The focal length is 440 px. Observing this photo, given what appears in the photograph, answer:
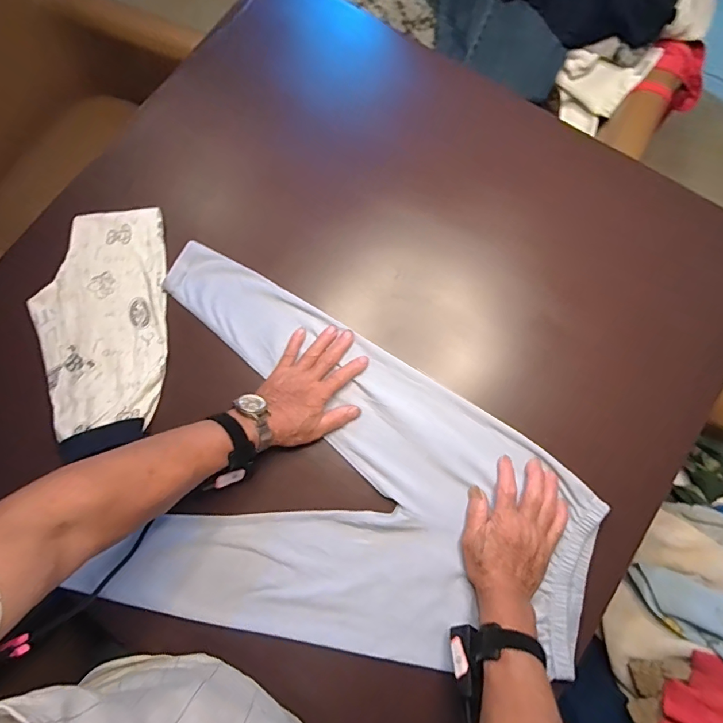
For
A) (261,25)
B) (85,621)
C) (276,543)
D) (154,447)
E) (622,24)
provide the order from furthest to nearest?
(622,24) → (261,25) → (85,621) → (276,543) → (154,447)

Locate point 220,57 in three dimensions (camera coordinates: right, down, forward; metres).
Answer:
(-0.243, -0.523, 0.757)

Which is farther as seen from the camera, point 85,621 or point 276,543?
point 85,621

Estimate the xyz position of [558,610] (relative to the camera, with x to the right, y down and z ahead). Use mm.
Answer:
(241, 304, 536)

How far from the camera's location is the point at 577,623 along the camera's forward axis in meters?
0.537

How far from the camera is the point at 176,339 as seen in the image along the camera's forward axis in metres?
0.627

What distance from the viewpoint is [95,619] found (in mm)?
628

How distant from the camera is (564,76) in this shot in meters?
0.941

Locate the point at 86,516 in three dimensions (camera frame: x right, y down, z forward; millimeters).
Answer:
(-235, 133, 377)

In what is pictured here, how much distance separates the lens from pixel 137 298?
63.9 cm

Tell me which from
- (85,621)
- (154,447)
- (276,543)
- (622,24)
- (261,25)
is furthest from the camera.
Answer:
(622,24)

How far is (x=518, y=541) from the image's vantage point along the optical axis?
525 millimetres

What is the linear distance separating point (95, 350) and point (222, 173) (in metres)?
0.399

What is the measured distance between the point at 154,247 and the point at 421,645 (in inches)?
25.55

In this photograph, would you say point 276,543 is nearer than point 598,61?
Yes

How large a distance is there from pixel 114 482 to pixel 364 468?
0.299 m

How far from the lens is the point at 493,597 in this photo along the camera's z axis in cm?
49.6

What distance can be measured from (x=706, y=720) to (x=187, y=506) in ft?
2.599

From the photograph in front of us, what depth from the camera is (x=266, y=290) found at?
2.140 feet

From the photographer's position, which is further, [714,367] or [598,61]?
[598,61]

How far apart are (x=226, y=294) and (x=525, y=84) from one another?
0.792 metres

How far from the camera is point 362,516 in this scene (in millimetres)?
560

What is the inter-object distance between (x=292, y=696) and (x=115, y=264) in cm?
70.3
